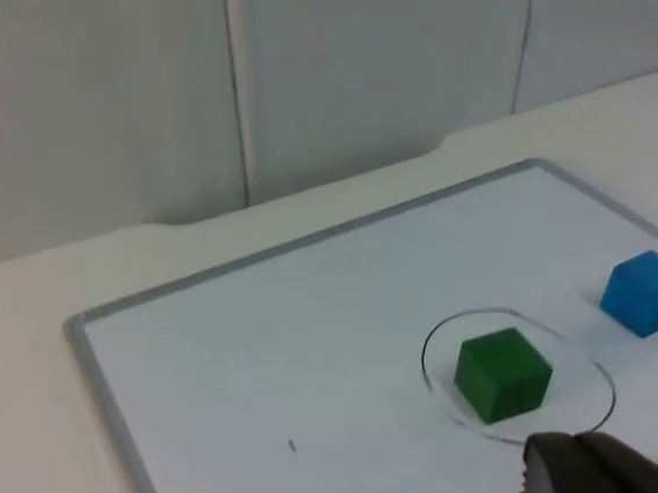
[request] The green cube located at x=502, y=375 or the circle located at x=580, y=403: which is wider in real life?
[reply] circle
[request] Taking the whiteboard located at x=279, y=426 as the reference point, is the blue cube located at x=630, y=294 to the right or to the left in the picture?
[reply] right
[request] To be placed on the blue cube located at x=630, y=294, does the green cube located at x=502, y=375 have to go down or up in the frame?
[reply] up
